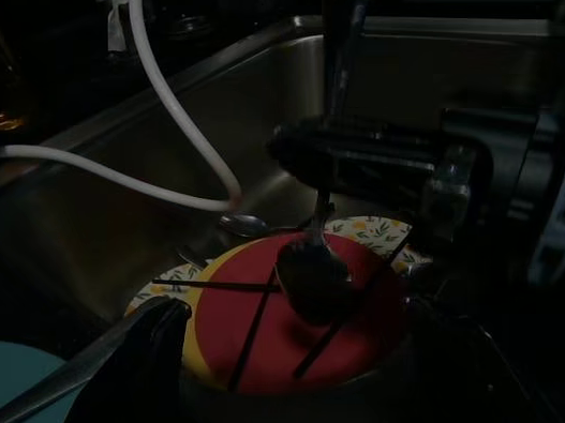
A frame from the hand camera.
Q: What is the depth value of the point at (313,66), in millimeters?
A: approx. 592 mm
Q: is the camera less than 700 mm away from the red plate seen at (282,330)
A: yep
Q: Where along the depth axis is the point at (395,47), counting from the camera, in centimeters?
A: approx. 55.0 cm
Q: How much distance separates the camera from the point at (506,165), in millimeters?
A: approx. 127 mm
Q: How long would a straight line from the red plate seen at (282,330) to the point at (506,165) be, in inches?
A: approx. 12.2 in
